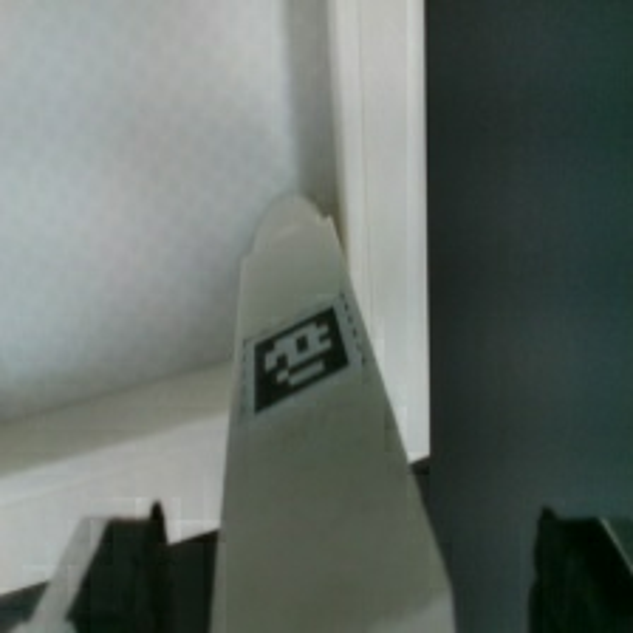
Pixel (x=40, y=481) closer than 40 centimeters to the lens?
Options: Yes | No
Yes
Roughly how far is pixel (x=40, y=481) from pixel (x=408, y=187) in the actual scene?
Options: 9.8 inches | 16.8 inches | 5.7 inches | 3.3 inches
5.7 inches
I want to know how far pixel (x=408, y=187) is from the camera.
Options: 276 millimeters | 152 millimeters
152 millimeters
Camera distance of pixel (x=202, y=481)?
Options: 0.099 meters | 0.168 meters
0.168 meters
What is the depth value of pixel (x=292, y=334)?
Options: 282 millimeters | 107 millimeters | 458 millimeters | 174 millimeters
107 millimeters
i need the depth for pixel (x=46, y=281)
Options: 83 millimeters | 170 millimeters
170 millimeters
